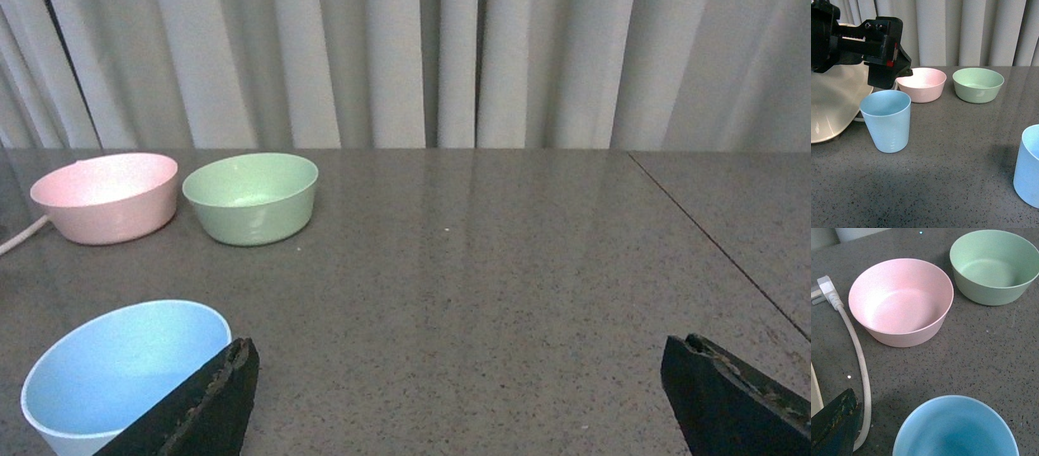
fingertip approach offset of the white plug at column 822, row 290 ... 22.5 cm
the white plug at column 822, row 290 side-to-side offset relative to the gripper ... 14.9 cm left
